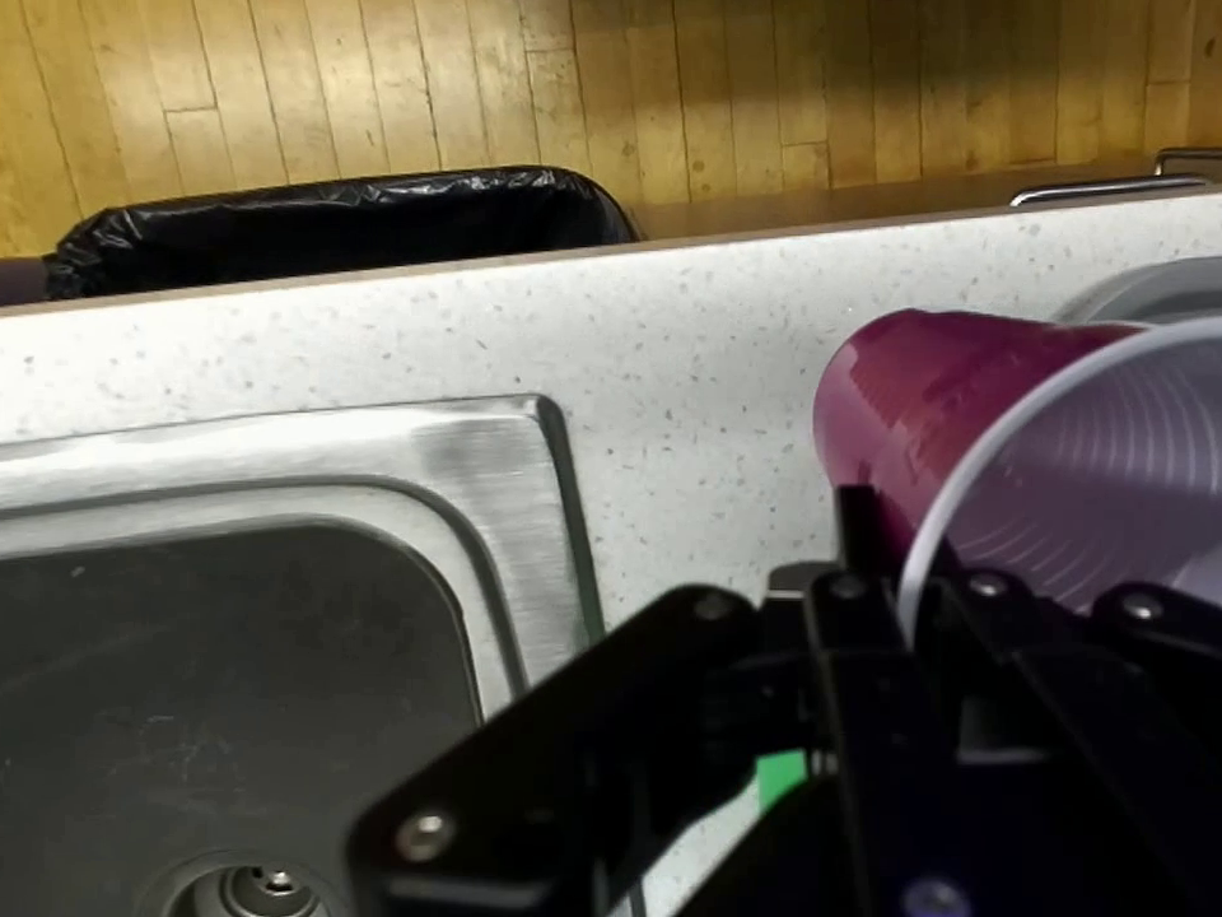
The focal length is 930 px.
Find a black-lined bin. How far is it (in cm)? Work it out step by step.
Pixel: (341, 236)
Endpoints: (45, 255), (612, 198)
Size in pixels = √((612 − 45)² + (255 − 198)²) = 570 px
Actual size ≈ 37.4 cm
Depth = focal length × actual size / size in pixels = 930 × 37.4 / 570 = 61.0 cm
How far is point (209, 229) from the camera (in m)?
0.62
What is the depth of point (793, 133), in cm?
112.8
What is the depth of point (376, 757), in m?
0.49
